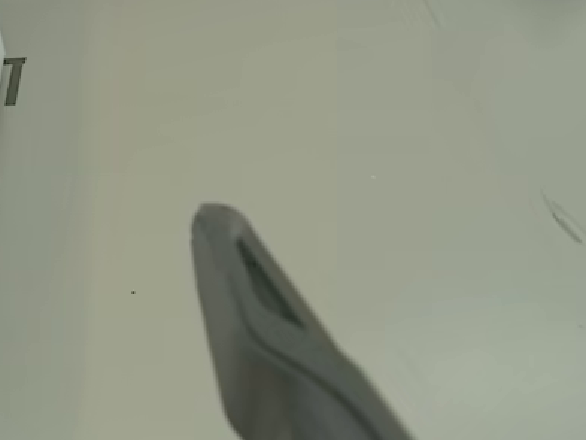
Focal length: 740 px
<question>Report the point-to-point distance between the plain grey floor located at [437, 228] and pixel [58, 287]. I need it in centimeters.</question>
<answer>29.4 centimetres</answer>
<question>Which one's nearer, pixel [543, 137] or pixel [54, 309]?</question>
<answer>Pixel [54, 309]</answer>
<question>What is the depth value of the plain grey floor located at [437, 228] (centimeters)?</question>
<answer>63.1 centimetres</answer>
